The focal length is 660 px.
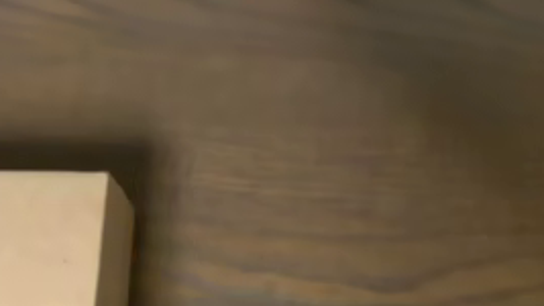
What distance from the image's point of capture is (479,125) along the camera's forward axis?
1.701 ft

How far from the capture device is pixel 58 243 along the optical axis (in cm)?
38.2

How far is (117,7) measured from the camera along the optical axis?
54.7cm

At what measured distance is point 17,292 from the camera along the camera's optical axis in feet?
1.219

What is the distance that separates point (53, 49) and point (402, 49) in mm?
285

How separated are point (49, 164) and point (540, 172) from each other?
0.372 metres

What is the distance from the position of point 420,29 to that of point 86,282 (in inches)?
13.11

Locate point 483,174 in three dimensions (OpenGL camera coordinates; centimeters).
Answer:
(15.9, -1.5, -50.5)

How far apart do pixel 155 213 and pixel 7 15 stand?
8.50 inches

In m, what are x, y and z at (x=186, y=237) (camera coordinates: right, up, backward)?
(-0.063, -0.061, -0.486)

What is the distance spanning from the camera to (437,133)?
1.690 feet

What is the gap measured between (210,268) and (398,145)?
0.554ft

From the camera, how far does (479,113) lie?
52.1cm

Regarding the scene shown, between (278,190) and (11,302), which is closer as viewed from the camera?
(11,302)

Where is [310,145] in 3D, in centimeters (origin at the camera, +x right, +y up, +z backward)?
(2.9, 0.6, -51.0)

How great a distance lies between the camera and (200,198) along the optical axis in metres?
0.495

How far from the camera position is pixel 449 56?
1.762ft

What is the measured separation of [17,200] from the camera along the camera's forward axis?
39.0cm

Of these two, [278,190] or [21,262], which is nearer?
[21,262]

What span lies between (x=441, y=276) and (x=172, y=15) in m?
0.294
